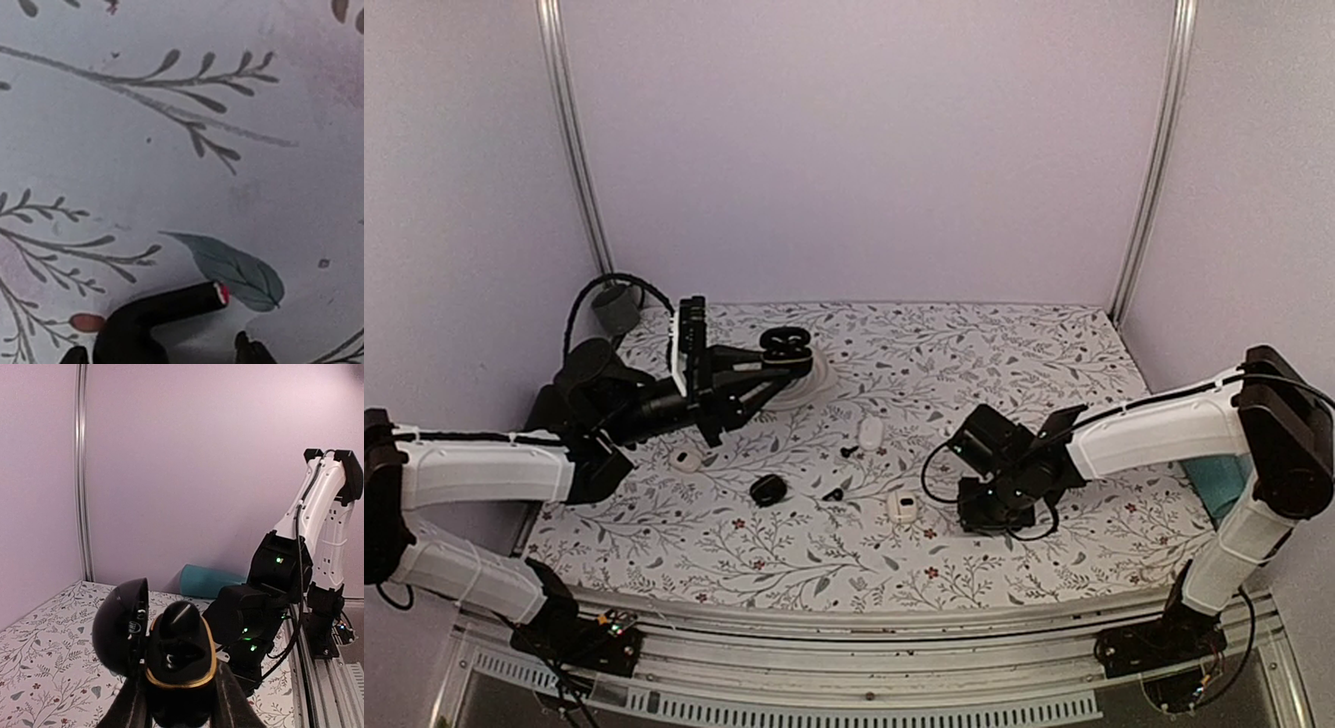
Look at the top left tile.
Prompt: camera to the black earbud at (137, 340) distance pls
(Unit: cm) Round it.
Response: 10

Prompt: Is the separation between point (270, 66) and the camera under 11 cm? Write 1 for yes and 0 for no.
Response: 1

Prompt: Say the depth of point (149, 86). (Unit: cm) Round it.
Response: 9

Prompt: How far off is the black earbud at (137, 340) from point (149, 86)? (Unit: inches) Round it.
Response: 2

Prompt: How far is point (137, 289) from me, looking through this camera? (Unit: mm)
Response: 99

